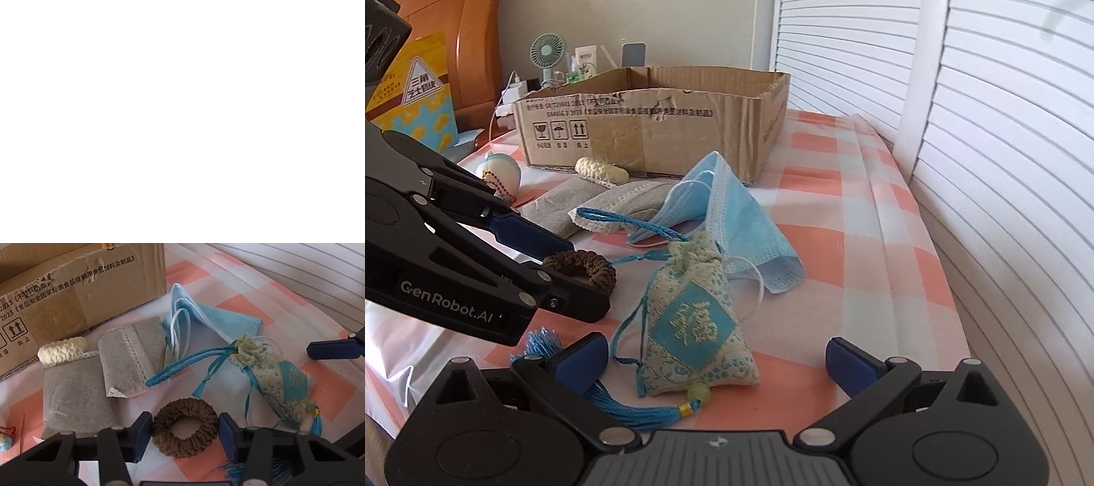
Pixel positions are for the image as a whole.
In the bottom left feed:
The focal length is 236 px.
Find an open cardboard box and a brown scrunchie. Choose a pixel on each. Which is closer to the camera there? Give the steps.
Open cardboard box: at (63, 276), depth ≈ 16.7 cm
Brown scrunchie: at (184, 427), depth ≈ 14.4 cm
Compare the depths: 14.4 < 16.7
Closer: brown scrunchie
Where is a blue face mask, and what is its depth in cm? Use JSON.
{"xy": [214, 314], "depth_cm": 20.9}
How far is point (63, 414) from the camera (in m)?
0.15
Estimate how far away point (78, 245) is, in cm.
35.5
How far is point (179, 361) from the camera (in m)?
0.17
